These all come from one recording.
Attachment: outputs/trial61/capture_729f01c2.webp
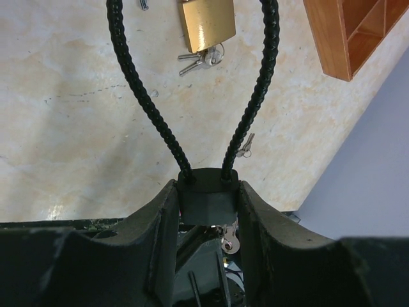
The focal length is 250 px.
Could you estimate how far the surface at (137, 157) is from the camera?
approx. 0.286 meters
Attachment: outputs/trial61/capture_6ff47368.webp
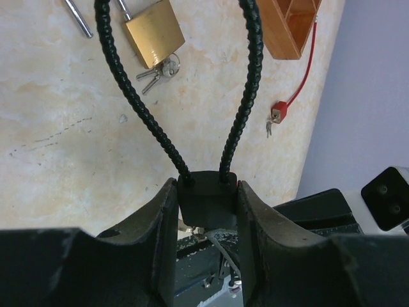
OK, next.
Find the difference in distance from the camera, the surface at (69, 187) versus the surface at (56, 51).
approx. 0.034 meters
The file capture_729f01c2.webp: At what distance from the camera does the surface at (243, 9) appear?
approx. 0.270 meters
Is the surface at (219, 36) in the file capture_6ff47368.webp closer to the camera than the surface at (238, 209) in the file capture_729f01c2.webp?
no
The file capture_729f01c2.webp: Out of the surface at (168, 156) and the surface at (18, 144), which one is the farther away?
the surface at (168, 156)
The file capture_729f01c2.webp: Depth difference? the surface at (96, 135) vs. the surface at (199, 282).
approx. 0.058 meters
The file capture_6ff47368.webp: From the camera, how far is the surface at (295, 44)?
approx. 0.417 meters
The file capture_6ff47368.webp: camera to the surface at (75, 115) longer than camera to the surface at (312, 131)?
no
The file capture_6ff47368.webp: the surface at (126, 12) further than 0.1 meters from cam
yes
